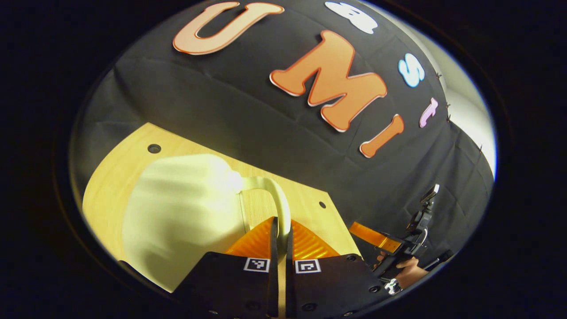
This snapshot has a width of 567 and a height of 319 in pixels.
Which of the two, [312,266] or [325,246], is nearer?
[312,266]

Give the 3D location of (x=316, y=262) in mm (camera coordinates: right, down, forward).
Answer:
(20, 69, 63)

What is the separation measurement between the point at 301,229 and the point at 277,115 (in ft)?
1.242

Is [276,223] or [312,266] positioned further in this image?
[276,223]

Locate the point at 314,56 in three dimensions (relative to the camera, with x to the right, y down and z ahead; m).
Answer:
(0.096, -0.361, 0.308)

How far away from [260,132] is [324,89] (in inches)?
9.96

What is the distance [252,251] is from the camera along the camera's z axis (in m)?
0.082

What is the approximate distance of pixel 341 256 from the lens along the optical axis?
0.213 feet

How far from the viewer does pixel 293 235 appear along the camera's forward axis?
0.357ft

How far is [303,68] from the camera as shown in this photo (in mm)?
335

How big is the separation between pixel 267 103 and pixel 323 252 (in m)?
0.440

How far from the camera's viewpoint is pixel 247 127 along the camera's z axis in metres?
0.461

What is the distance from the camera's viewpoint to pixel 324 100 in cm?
36.3

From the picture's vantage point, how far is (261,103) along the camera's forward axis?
41.3 centimetres

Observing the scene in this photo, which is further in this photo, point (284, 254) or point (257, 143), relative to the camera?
point (257, 143)

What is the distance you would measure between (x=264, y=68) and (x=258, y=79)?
0.049 m

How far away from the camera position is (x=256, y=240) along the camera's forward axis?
0.098 metres
